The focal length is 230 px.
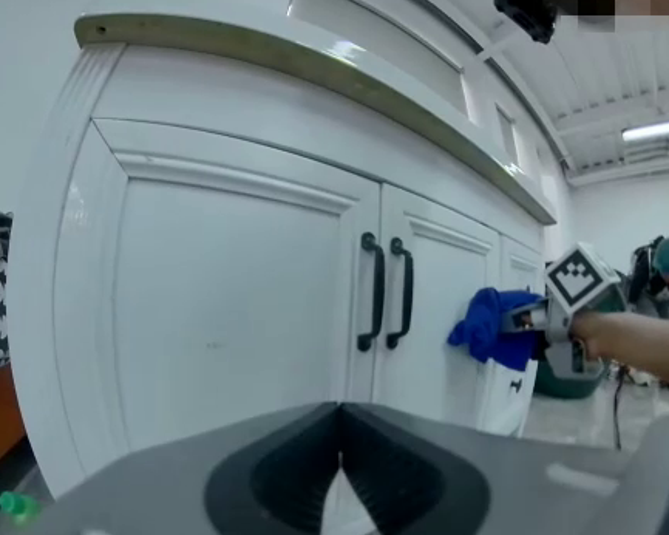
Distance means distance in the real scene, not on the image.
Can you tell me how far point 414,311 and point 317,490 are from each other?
0.230m

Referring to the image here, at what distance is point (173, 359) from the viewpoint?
0.151 m

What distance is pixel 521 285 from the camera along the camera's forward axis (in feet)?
1.455

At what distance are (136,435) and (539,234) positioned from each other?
2.831ft

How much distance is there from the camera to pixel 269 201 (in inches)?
7.74

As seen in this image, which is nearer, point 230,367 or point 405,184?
point 230,367

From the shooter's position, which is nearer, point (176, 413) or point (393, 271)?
point (176, 413)

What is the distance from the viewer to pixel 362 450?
0.079 metres

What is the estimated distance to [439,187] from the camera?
0.997 feet

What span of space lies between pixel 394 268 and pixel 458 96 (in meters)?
2.188

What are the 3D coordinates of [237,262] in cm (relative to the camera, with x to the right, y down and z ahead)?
(-7.9, -0.5, 18.1)

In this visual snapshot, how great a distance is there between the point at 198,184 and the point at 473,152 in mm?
370

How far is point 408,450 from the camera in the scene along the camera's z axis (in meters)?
0.059

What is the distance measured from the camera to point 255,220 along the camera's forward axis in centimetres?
19.0

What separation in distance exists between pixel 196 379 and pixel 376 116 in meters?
0.328

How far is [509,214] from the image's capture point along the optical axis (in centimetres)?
41.7

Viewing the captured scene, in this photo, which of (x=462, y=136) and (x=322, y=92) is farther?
(x=462, y=136)

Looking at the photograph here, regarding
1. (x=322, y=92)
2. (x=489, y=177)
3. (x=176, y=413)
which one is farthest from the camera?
(x=489, y=177)

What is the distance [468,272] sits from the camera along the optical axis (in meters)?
0.335

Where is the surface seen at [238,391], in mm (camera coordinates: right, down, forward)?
(-81, 105, 172)

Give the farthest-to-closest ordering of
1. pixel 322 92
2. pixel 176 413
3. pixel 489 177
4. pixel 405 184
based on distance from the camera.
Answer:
pixel 489 177, pixel 405 184, pixel 322 92, pixel 176 413

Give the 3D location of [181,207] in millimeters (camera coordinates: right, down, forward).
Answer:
(-119, -48, 161)

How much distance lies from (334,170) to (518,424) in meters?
0.791
